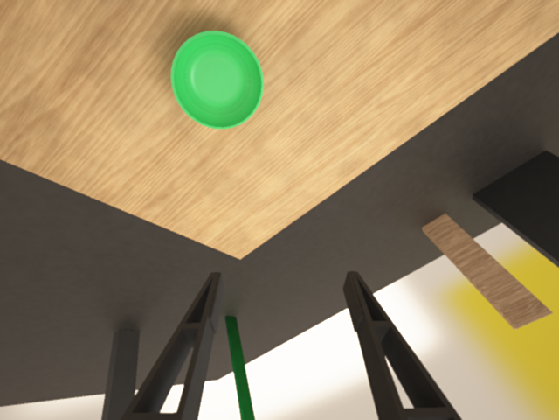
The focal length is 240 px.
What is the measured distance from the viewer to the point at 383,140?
1.548 ft

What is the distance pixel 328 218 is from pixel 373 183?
1.554 ft

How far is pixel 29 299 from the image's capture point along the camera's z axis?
1.66 metres

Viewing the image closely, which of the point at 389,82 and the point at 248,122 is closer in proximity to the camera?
the point at 248,122

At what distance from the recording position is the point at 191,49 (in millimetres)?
263

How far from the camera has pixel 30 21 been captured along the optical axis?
8.76 inches

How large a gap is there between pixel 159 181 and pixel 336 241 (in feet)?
7.33

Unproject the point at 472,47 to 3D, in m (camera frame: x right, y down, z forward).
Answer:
(0.317, -0.267, 0.387)

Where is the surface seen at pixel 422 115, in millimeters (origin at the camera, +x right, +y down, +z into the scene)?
(277, -184, 457)

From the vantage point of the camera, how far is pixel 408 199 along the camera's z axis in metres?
2.29

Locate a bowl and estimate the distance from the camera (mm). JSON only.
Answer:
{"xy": [217, 80], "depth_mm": 302}

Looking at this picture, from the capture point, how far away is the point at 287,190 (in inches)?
19.20

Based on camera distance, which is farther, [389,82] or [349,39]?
[389,82]

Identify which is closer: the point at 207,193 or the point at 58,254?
the point at 207,193

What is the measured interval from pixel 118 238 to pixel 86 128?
1492 mm

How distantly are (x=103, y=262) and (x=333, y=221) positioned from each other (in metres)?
1.81

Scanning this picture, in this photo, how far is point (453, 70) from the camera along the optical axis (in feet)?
1.33

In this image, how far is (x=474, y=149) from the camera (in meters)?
2.05
